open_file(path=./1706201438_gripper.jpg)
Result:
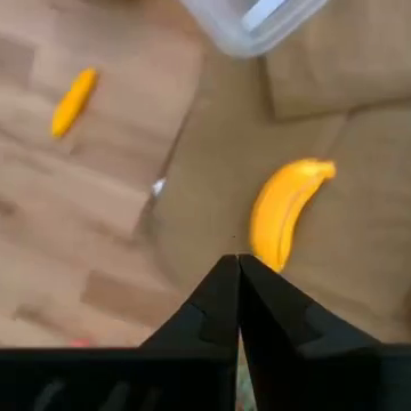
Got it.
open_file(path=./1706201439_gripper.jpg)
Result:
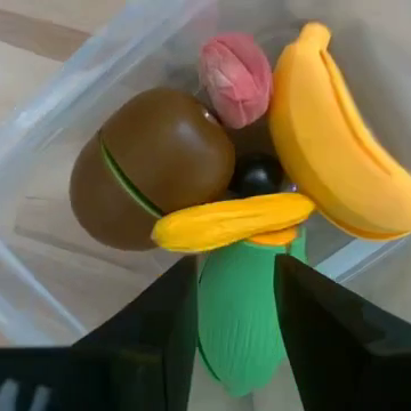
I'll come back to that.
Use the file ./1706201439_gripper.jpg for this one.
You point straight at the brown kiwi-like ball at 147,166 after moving 0.03 meters left and 0.02 meters up.
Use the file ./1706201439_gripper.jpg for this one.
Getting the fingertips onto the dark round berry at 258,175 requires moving 0.01 meters right, 0.01 meters up and 0.05 meters forward.
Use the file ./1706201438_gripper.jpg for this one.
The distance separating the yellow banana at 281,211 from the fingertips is 0.19 meters.
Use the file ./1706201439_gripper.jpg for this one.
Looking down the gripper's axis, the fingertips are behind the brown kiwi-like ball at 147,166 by 0.03 meters.
